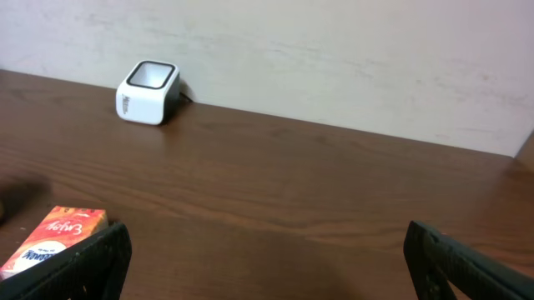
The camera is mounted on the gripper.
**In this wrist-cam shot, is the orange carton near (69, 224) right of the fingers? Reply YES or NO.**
NO.

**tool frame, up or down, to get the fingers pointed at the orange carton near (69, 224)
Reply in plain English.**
To aim directly at the orange carton near (69, 224), the end effector must shift, in its own frame, down.

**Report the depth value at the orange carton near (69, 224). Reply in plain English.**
The distance between the lens and the orange carton near (69, 224) is 248 mm.

